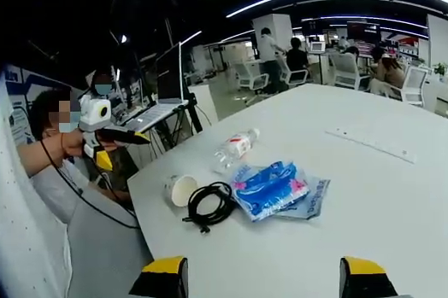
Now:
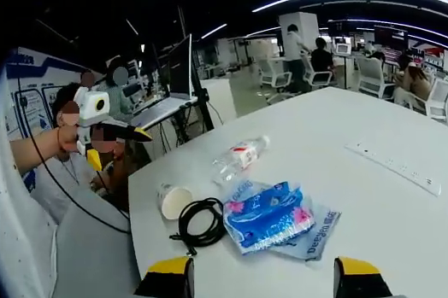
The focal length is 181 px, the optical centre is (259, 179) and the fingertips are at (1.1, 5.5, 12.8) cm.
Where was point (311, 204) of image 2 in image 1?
[304, 176]
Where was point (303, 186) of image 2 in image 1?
[296, 162]
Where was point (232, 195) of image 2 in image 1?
[235, 178]
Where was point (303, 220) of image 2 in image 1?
[299, 189]
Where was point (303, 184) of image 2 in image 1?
[295, 161]
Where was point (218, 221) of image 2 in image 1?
[225, 201]
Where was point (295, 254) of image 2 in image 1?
[297, 215]
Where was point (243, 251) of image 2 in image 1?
[253, 218]
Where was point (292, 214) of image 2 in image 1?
[290, 185]
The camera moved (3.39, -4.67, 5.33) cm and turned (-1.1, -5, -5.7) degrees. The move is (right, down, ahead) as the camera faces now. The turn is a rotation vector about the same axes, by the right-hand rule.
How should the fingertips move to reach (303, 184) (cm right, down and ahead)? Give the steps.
Same point in image 1: (295, 161)
Lens distortion: too large to triangulate
Depth by eye ≈ 37.1 cm
Right of the camera ≈ 9.4 cm
Down from the camera ≈ 1.2 cm
From the fingertips = (right, down, depth) − fingertips = (9.4, 1.2, 37.1) − (1.1, 5.5, 12.8) = (8.3, -4.3, 24.3) cm
If I closed now, would that point be between the fingertips? no
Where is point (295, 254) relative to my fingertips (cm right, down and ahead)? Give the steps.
Same point in image 1: (297, 215)
Lens distortion: too large to triangulate
Depth by eye ≈ 25.0 cm
Right of the camera ≈ 5.4 cm
Down from the camera ≈ 11.2 cm
From the fingertips = (right, down, depth) − fingertips = (5.4, 11.2, 25.0) − (1.1, 5.5, 12.8) = (4.3, 5.7, 12.2) cm
If I closed now, would that point be between the fingertips? no
